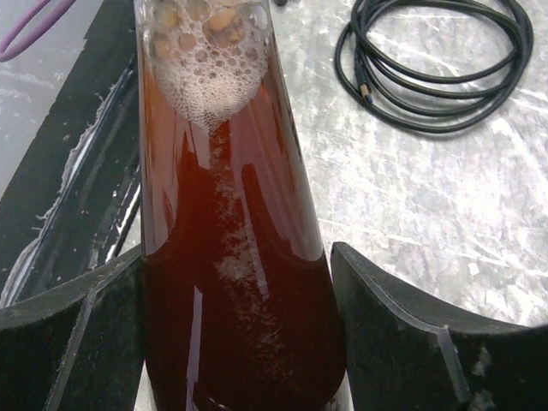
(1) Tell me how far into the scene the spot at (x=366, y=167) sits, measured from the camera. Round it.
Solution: Around 0.30 meters.
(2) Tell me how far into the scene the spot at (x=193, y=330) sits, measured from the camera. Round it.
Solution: Around 0.10 meters.
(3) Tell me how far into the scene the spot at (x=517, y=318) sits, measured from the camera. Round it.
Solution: Around 0.25 meters.
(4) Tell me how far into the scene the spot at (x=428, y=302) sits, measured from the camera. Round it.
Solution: Around 0.09 meters.
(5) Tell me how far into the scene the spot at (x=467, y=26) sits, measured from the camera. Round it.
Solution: Around 0.33 meters.
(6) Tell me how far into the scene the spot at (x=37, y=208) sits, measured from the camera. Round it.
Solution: Around 0.30 meters.
